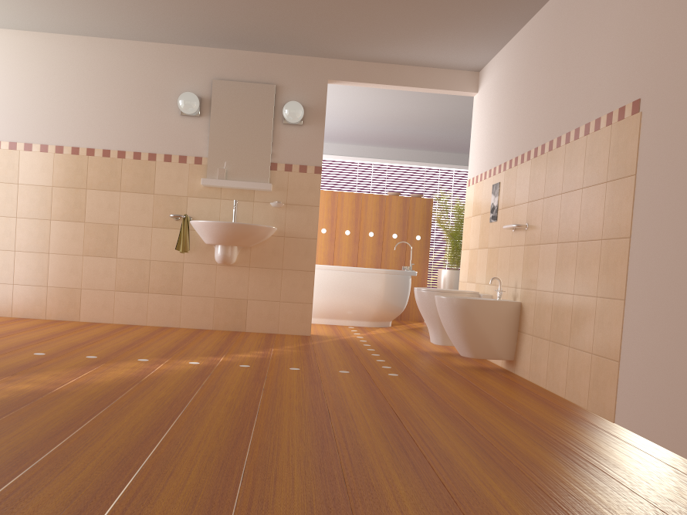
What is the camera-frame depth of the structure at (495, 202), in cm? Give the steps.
Edge pixels: (496, 182), (492, 222)
True size across the view ≈ 28.7 cm
Apparent size = sqrt((496 - 492)^2 + (222 - 182)^2) = 40 px
Focal length ≈ 680 px
Distance = focal length * true size / apparent size = 680 * 28.7 / 40 = 487.9 cm
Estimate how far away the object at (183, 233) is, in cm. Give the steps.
Edge pixels: (188, 216), (180, 252)
True size across the view ≈ 29.0 cm
Apparent size = sqrt((188 - 180)^2 + (252 - 216)^2) = 37 px
Distance = focal length * true size / apparent size = 680 * 29.0 / 37 = 533.0 cm
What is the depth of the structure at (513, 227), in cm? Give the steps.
Edge pixels: (502, 227), (528, 226)
True size across the view ≈ 16.5 cm
Apparent size = sqrt((528 - 502)^2 + (227 - 226)^2) = 26 px
Distance = focal length * true size / apparent size = 680 * 16.5 / 26 = 431.5 cm
